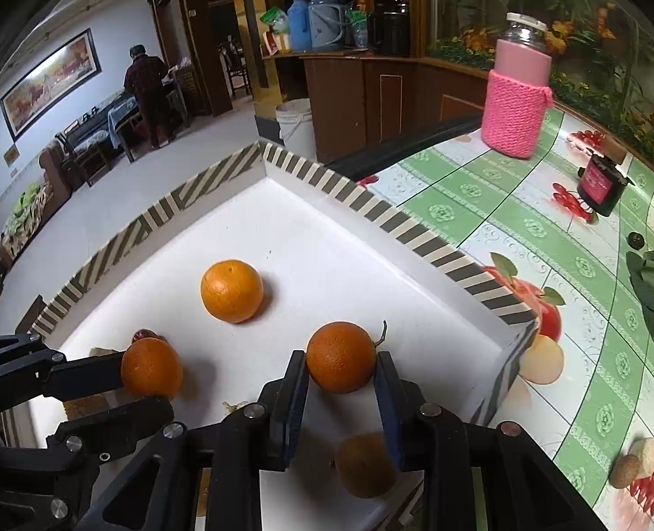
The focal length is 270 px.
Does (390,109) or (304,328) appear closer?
(304,328)

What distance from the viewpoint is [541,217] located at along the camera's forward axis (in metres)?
0.193

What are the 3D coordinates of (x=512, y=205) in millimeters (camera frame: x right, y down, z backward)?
(167, -59, -205)

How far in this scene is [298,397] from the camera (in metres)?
0.090

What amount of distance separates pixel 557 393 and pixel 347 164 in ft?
0.824

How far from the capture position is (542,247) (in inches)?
6.74

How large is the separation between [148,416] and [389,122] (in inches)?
56.82

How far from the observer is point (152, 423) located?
0.269ft

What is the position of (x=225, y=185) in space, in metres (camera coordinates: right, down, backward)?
(-0.080, -0.064, -0.200)

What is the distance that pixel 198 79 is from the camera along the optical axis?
2550 millimetres

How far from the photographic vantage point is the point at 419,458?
0.195 feet

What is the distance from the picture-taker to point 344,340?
0.106 m

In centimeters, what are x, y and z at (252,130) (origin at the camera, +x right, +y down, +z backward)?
(-71.4, -130.2, -232.9)

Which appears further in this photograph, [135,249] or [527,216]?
[527,216]

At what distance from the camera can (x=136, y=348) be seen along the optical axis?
95 mm

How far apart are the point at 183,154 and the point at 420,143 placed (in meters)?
2.690

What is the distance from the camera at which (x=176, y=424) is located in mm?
65

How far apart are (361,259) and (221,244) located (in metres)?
0.098

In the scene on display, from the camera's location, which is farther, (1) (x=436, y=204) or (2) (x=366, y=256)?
(1) (x=436, y=204)

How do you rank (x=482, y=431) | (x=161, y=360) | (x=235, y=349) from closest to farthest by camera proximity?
1. (x=482, y=431)
2. (x=161, y=360)
3. (x=235, y=349)

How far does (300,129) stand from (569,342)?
1.783 m

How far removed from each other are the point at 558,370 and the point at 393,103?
53.09 inches

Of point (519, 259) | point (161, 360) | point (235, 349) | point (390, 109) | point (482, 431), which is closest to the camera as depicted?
point (482, 431)
